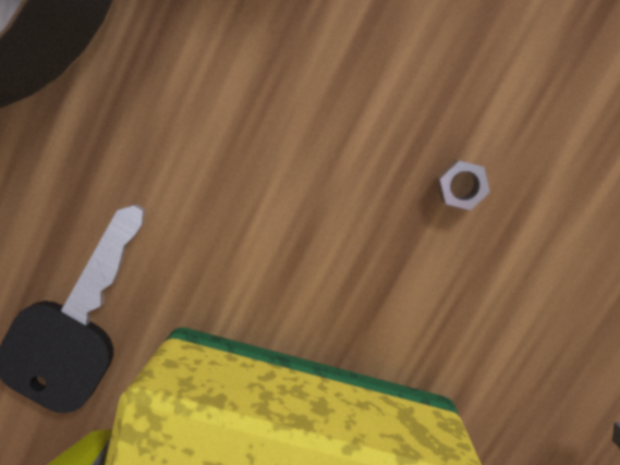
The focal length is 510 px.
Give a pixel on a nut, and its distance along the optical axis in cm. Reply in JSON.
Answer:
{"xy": [475, 192], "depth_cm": 11.1}

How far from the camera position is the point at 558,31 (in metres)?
0.107

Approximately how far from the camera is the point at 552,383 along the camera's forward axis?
4.86 inches

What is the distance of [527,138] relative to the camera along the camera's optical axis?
0.112 metres

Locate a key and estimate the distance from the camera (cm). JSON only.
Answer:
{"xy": [68, 330], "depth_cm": 12.2}

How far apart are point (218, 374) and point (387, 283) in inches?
1.70

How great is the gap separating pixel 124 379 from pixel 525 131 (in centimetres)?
11.1

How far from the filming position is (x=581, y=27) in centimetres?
10.7

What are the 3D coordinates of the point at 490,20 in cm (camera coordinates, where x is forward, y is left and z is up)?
(10.8, -3.8, 4.5)

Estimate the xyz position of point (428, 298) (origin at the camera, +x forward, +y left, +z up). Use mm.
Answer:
(120, -28, -16)

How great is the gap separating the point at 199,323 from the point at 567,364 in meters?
0.089

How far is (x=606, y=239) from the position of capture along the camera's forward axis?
11.6 centimetres

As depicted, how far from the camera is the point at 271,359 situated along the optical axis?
0.392ft

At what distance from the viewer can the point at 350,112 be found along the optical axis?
11.3 cm

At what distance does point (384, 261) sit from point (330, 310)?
1.7 cm

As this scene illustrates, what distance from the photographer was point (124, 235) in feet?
0.386
